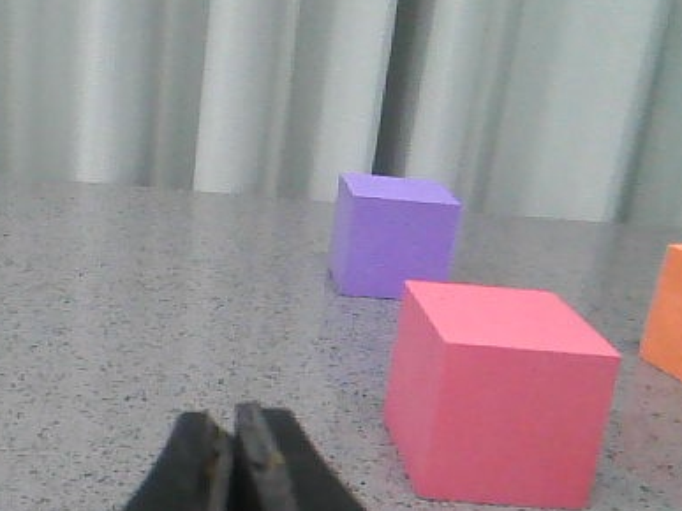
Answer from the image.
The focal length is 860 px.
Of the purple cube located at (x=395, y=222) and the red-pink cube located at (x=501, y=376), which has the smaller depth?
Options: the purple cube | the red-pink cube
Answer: the red-pink cube
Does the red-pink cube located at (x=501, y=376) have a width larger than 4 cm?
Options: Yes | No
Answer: Yes
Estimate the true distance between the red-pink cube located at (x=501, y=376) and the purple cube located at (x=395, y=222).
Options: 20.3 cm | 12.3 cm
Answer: 20.3 cm
